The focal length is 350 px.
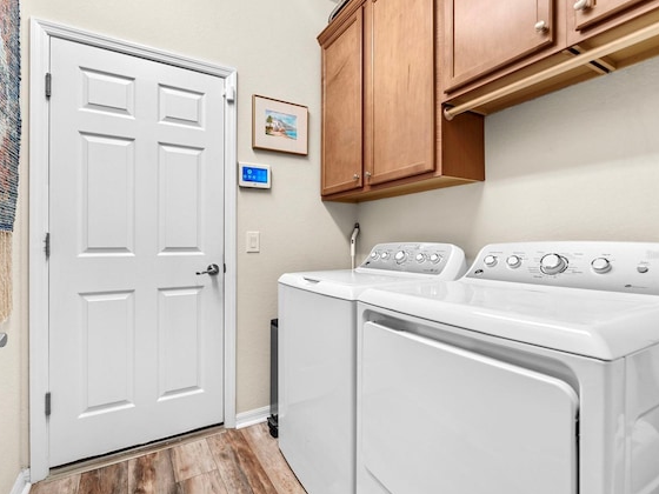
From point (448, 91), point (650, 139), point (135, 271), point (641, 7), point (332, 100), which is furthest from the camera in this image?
point (332, 100)

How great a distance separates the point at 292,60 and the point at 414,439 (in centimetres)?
214

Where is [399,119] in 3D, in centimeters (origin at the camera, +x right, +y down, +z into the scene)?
(32, -59, 164)

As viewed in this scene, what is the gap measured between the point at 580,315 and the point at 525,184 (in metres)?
0.90

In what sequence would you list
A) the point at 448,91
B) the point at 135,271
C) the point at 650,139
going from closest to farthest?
the point at 650,139, the point at 448,91, the point at 135,271

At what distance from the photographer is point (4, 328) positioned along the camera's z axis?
1270 millimetres

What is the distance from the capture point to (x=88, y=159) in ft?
5.31

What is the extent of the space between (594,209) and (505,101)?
549mm

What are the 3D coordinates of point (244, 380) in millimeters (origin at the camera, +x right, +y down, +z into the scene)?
(-504, 786, 2010)

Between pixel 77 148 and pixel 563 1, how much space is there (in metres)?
1.96

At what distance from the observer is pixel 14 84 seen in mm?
1335

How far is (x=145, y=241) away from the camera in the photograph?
1743mm

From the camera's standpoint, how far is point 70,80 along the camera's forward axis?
158 centimetres

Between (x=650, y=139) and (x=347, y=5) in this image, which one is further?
(x=347, y=5)

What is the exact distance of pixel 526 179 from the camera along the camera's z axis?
57.5 inches

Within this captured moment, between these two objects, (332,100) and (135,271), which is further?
(332,100)

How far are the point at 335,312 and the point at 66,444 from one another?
4.84ft

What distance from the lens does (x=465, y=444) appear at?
767 mm

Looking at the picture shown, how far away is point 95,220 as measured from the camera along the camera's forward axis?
163 cm

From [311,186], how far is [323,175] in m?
0.10

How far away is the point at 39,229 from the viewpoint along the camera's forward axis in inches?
59.3

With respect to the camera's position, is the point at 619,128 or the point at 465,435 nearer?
the point at 465,435

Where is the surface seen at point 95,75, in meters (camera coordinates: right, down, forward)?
(-1.13, -0.82, 1.64)
